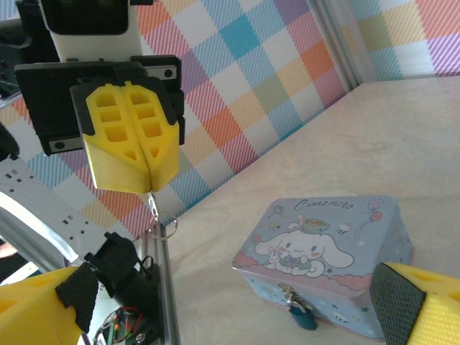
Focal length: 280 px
Prompt: Suppose the padlock gets flicked horizontally so it crosses the whole picture before leaving. Does it go left or right?
Response: left

Prompt: Is nudging the padlock to the right in the camera frame the way to close the gap between it and the gripper?
Response: no

